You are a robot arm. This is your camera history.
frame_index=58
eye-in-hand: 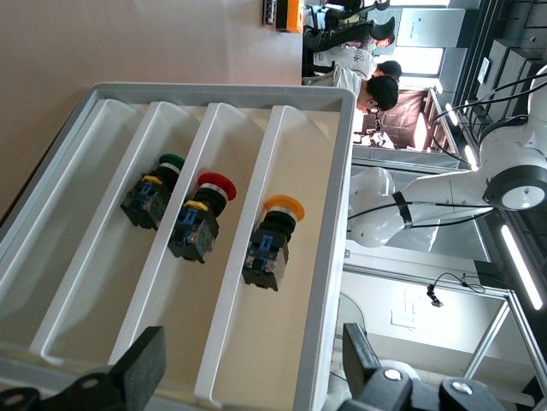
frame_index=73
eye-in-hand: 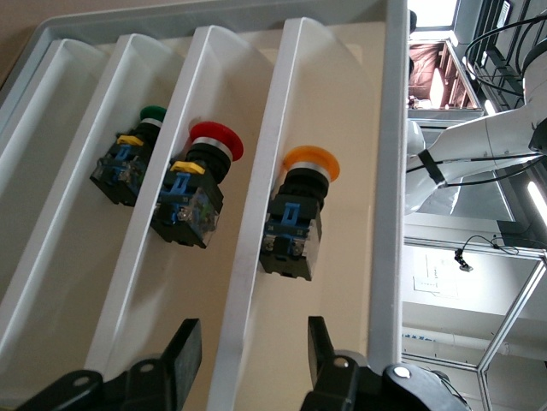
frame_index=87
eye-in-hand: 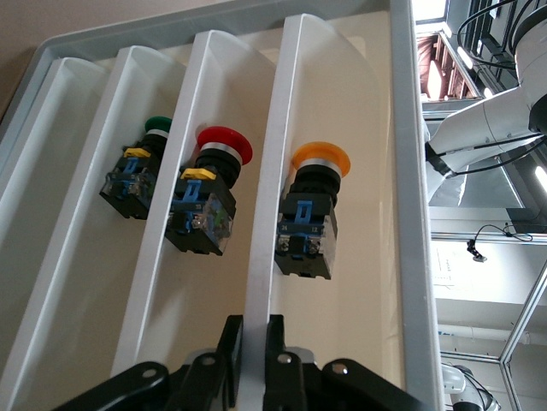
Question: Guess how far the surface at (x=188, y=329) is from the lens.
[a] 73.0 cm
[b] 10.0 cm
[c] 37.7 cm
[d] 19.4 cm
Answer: d

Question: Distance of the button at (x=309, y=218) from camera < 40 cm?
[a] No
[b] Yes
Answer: b

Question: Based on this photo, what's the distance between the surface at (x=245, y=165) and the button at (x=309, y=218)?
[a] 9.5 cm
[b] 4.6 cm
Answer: a

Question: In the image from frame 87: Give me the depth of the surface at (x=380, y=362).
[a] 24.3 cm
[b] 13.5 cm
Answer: a

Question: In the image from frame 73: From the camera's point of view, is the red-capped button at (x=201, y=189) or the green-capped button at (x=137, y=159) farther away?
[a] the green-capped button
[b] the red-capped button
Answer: a

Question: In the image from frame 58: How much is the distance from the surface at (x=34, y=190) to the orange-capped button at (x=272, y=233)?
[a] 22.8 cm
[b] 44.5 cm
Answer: a

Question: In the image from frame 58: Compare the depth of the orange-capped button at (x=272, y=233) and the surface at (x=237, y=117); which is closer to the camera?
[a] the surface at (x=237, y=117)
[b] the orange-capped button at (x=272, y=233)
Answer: b

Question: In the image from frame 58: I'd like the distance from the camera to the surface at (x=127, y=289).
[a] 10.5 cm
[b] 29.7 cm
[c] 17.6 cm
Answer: b

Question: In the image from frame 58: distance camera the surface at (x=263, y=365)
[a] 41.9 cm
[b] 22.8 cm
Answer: b

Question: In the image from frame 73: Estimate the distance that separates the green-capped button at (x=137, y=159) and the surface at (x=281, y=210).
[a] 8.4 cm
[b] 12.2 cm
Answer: b

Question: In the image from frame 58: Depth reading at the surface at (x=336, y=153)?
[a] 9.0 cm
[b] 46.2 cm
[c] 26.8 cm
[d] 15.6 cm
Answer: c

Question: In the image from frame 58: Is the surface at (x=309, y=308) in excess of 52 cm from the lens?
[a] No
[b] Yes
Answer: a

